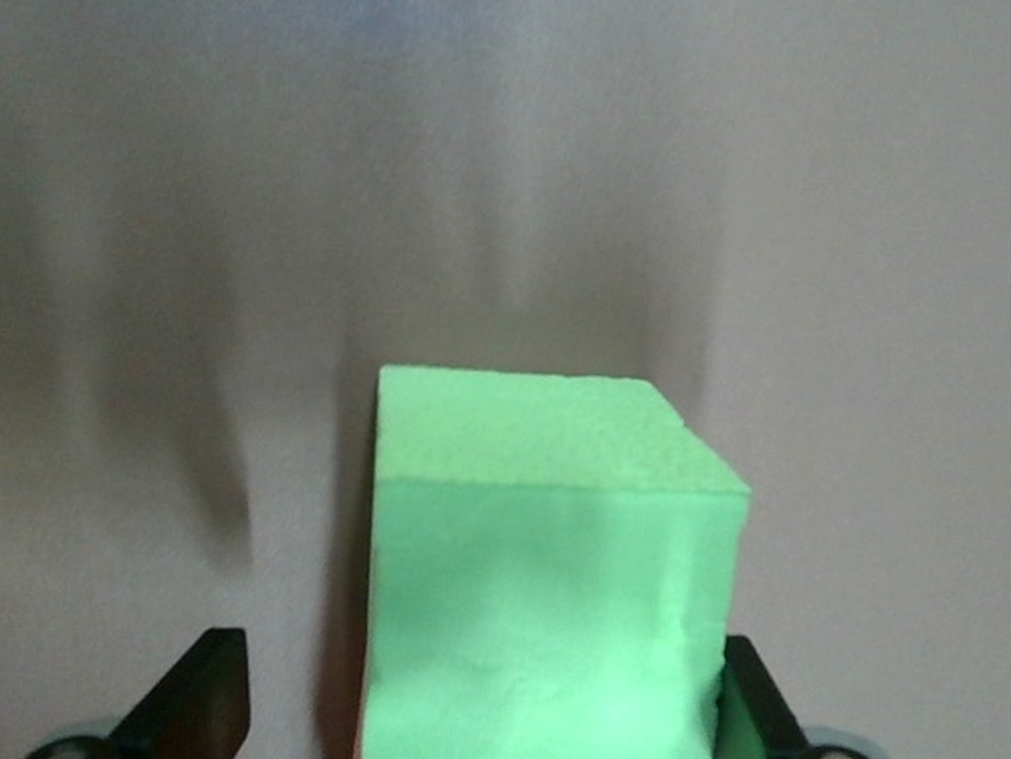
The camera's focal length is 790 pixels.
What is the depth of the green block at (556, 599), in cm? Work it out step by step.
Physical span ≈ 5.9 cm
Edges: (371, 590), (729, 609)
Apparent span = sqrt((729 - 371)^2 + (609 - 590)^2) = 359 px
Depth = focal length * physical span / apparent span = 790 * 5.9 / 359 = 13.0 cm
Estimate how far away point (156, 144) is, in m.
0.148
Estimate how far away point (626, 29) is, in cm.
15.7
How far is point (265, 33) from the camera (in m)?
0.146
